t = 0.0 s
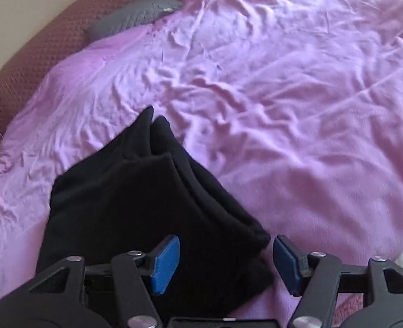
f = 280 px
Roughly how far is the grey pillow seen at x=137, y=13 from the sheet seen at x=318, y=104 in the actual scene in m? 1.742 m
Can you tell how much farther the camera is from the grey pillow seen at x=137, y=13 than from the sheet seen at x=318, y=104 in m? 1.351 m
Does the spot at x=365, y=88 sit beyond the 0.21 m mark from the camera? Yes
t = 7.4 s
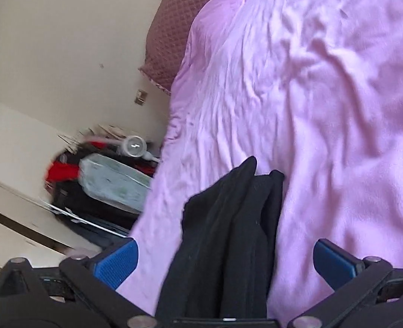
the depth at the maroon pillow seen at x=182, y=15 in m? 1.852 m
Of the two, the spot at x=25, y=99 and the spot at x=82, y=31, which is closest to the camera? The spot at x=82, y=31
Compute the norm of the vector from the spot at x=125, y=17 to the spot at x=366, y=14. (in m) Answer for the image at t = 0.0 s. 1.672 m
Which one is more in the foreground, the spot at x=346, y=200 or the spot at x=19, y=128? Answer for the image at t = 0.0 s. The spot at x=346, y=200
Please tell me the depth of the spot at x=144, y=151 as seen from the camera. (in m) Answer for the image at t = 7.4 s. 2.652 m
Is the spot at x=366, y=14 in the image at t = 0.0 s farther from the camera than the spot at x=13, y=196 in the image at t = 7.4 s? No
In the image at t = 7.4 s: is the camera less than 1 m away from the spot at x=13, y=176 No
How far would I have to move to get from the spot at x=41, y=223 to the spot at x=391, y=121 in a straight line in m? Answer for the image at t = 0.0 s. 0.618 m
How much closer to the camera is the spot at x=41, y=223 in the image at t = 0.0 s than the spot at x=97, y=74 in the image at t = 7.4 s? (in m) 1.984 m
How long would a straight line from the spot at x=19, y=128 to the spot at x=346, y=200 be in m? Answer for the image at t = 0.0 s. 1.855 m
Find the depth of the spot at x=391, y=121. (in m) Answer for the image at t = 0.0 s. 0.221 m
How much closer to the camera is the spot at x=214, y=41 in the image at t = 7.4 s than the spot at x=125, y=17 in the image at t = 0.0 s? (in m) 0.351 m
